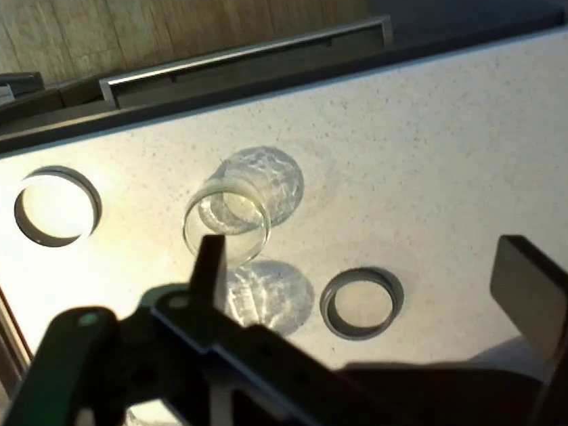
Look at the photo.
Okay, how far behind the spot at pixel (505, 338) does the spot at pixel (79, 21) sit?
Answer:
709 millimeters
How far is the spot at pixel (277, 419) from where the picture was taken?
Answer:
81 millimeters
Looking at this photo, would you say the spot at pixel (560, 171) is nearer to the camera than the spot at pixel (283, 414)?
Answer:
no
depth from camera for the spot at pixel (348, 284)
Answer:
573 millimeters
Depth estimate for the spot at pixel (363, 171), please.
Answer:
529 millimeters
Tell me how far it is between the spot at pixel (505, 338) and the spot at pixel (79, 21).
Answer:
1286 millimeters
